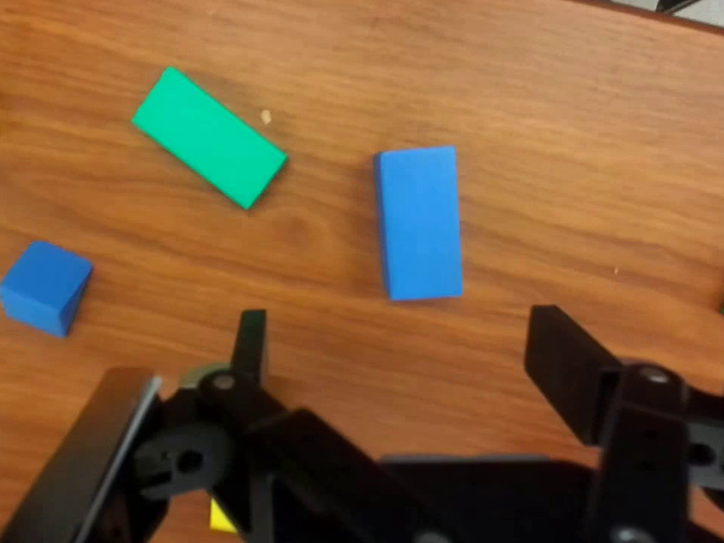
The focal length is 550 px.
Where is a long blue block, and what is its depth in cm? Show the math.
Position in the image: (421, 225)
Edge pixels: (414, 148), (423, 299)
Size in the image = √((423 − 414)² + (299 − 148)²) = 151 px
Real size ≈ 6.0 cm
Depth = focal length × real size / size in the image = 550 × 6.0 / 151 = 21.9 cm
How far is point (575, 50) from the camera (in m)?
0.224
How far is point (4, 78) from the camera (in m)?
0.236
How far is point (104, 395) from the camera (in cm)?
10.9
